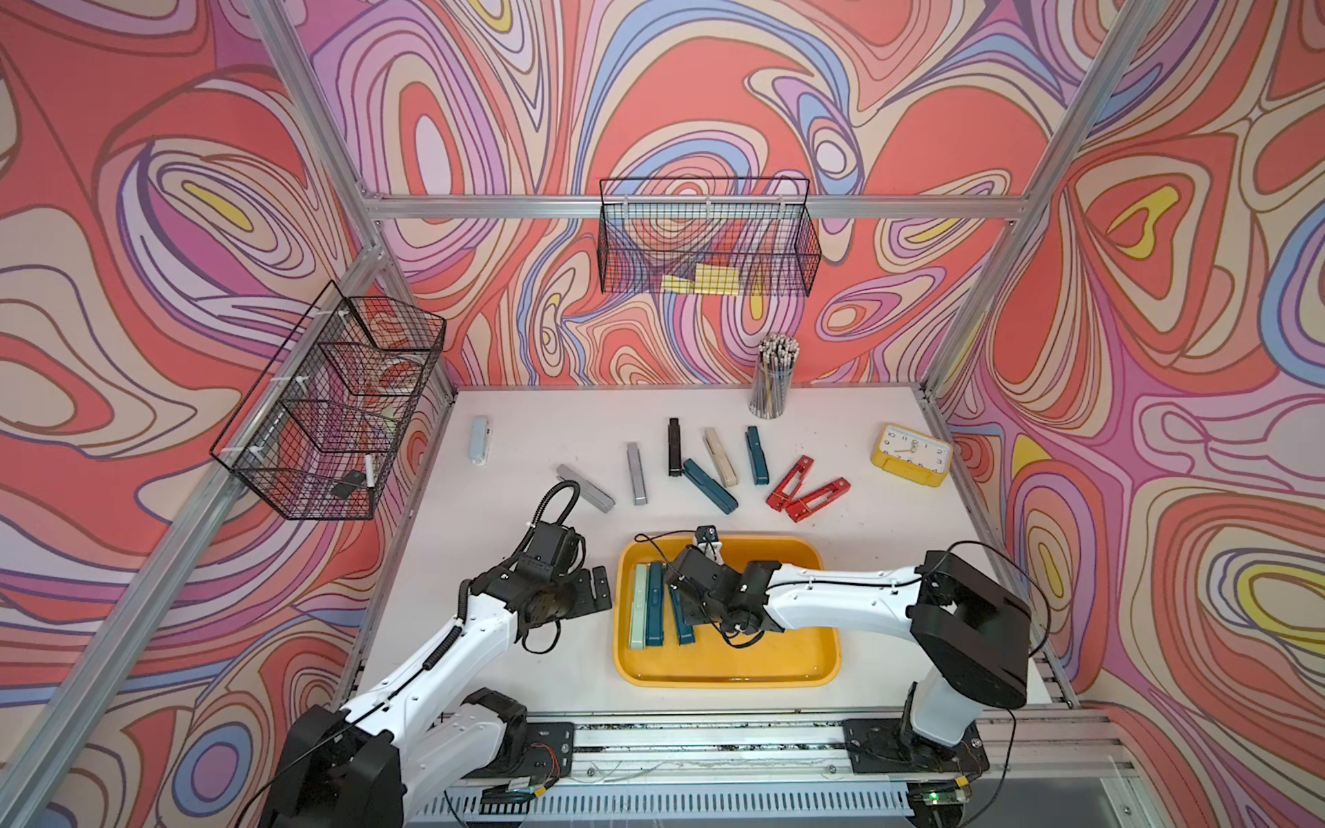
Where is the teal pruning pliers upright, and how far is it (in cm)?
(760, 474), 103.6 cm
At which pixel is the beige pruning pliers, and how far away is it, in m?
(729, 473), 1.036 m
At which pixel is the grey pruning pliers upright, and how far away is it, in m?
(635, 467), 1.051 m
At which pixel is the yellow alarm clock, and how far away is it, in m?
(903, 451), 1.080 m
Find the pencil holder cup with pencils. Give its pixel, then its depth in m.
(771, 391), 1.112 m
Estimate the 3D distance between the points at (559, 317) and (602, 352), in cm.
13.1
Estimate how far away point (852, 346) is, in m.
1.166
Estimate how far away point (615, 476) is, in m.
1.048
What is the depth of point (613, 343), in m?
1.173
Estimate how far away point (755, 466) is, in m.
1.048
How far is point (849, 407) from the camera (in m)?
1.206
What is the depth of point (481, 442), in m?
1.078
